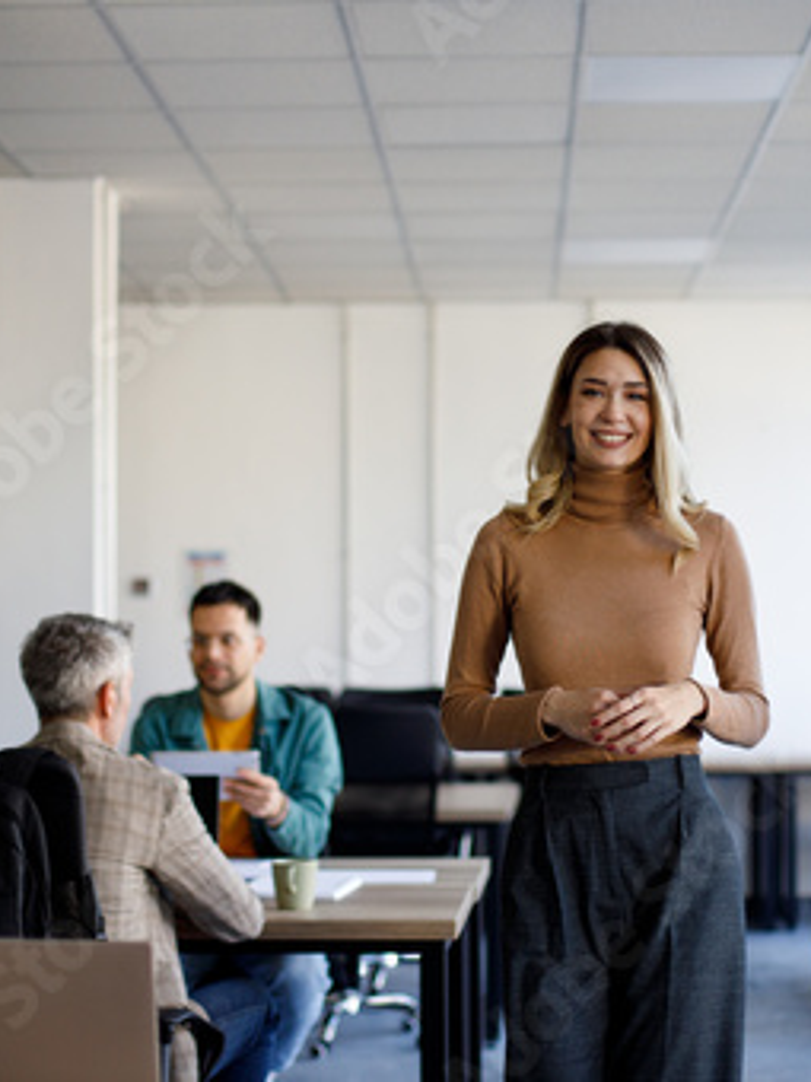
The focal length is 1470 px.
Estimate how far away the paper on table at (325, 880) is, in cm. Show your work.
Opposite edges: (242, 875), (363, 880)
Real size ~ 24.5 cm
Size in pixels = sqrt((363 - 242)**2 + (880 - 875)**2) = 121 px
Depth = focal length * real size / size in pixels = 1470 * 24.5 / 121 = 297.6 cm
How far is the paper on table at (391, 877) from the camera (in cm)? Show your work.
Opposite edges: (348, 874), (436, 874)
Real size ~ 18.4 cm
Size in pixels = 436 - 348 = 88 px
Depth = focal length * real size / size in pixels = 1470 * 18.4 / 88 = 307.4 cm
